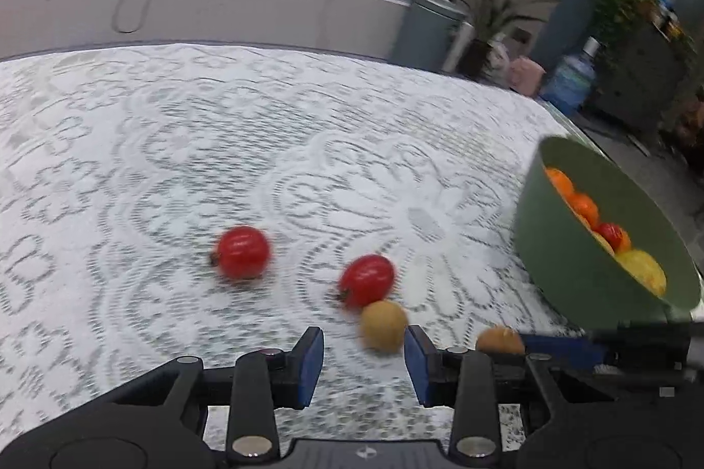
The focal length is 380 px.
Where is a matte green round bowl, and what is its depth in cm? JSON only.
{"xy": [572, 268], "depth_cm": 23.1}
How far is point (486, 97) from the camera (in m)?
0.570
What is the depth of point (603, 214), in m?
0.352
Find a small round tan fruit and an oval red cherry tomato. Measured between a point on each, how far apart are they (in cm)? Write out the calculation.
Small round tan fruit: pixel (384, 322), depth ≈ 19.7 cm
Oval red cherry tomato: pixel (367, 280), depth ≈ 21.1 cm
Gap in the image plane ≈ 2.2 cm
Depth gap = 21.1 - 19.7 = 1.4 cm
Total distance = sqrt(gap in the image plane^2 + depth gap^2) = sqrt(2.2^2 + 1.4^2) = 2.6 cm
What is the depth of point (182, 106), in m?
0.306
